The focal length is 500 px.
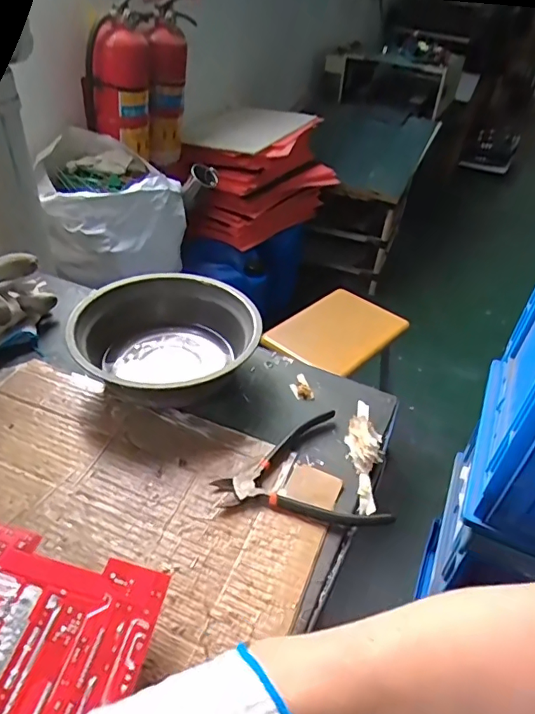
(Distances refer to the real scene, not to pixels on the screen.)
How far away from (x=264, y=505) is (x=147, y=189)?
774 mm

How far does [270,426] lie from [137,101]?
0.912 m

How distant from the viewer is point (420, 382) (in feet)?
5.398

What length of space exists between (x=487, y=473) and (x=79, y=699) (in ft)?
1.710

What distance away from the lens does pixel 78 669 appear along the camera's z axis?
11.37 inches

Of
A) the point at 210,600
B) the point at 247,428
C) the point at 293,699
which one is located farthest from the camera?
the point at 247,428

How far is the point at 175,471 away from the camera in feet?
1.459

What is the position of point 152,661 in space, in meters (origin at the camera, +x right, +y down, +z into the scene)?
(-0.076, 0.200, 0.331)

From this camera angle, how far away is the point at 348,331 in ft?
4.267

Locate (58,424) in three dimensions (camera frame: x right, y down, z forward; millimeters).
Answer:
(-198, 64, 477)

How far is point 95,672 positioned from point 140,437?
0.696ft

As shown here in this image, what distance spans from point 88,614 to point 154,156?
3.987ft

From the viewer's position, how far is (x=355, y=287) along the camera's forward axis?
2202 mm

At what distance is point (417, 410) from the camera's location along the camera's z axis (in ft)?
5.259

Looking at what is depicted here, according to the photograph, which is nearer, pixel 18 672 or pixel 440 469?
pixel 18 672

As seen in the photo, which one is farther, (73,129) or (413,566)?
(413,566)

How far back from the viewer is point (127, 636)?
0.309 metres

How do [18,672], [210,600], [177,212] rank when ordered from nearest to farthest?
[18,672] → [210,600] → [177,212]

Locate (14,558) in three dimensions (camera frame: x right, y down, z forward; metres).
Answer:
(-0.163, 0.129, 0.323)

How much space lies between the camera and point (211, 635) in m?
0.345

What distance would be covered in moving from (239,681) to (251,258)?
1.389 meters

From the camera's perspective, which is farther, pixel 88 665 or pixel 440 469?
pixel 440 469

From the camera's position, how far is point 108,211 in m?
0.967
